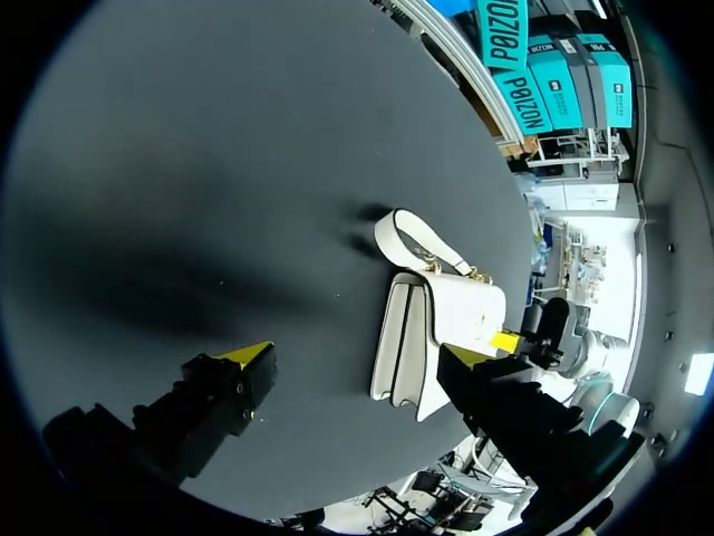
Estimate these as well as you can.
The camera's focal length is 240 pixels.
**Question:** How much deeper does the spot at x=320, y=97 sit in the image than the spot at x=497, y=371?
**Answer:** 9.1 centimetres.

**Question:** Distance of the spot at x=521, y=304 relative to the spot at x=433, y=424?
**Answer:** 47.0 centimetres.

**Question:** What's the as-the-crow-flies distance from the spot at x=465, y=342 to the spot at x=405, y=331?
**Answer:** 7.8 centimetres.

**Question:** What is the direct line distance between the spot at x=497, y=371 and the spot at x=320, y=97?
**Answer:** 21.5 centimetres.

